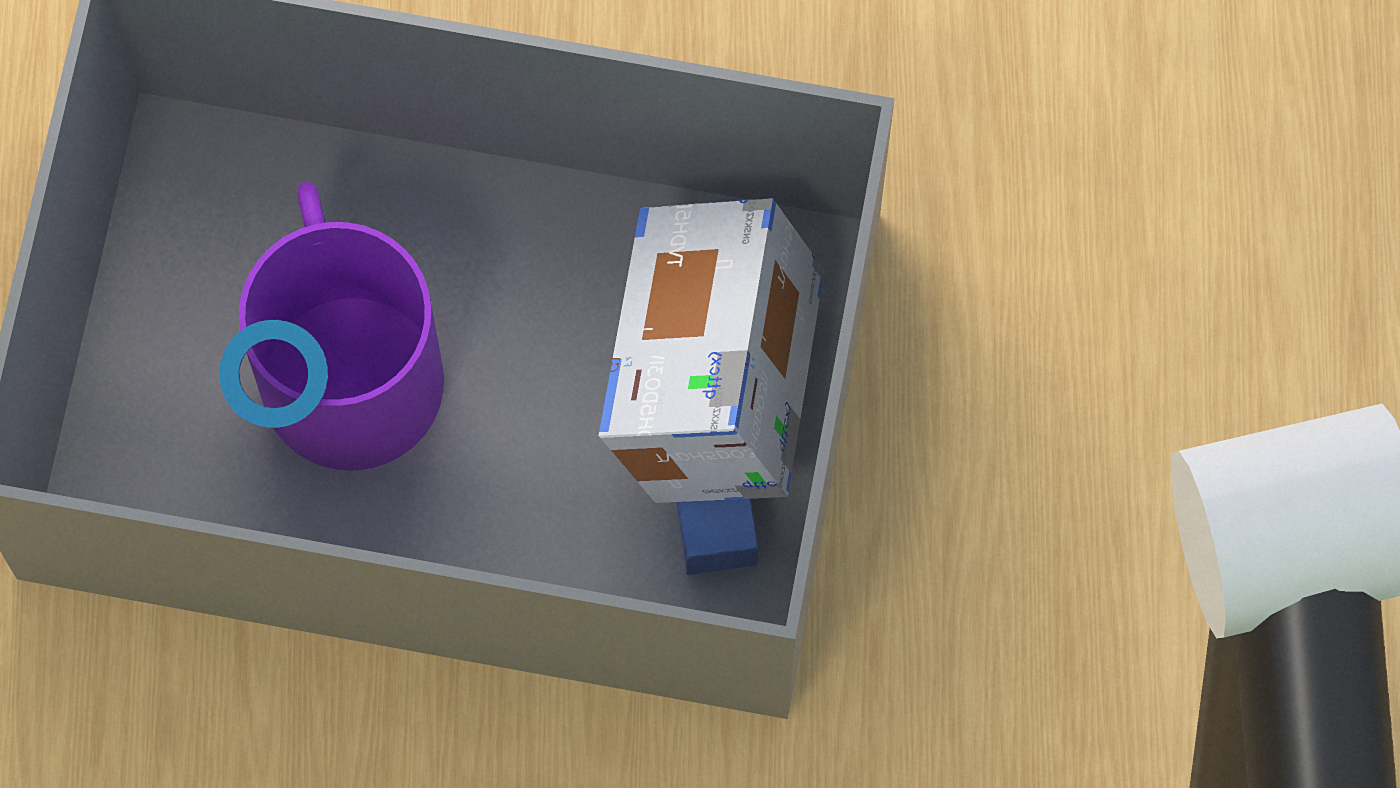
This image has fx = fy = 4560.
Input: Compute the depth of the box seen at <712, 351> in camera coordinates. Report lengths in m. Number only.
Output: 2.13
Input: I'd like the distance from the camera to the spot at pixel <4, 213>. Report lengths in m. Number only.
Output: 2.27
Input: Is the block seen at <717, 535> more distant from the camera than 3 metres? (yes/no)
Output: no
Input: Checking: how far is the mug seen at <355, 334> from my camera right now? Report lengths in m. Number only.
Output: 2.24
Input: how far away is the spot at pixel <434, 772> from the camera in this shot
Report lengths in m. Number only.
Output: 2.19
